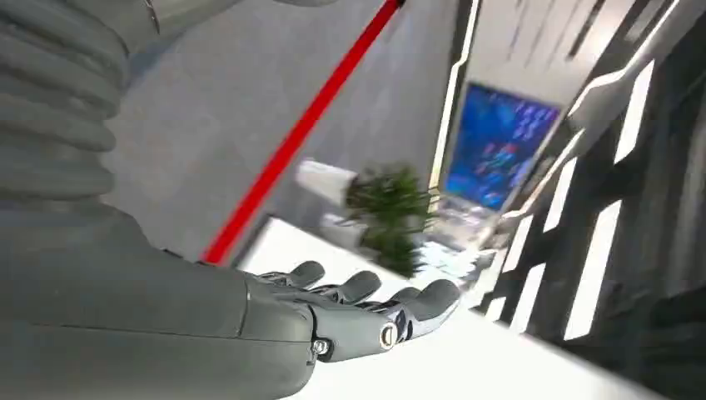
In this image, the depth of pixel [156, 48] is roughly 1.44 meters.
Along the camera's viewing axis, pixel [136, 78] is 1.40 meters out.
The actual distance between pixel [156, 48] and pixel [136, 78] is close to 0.15 meters.
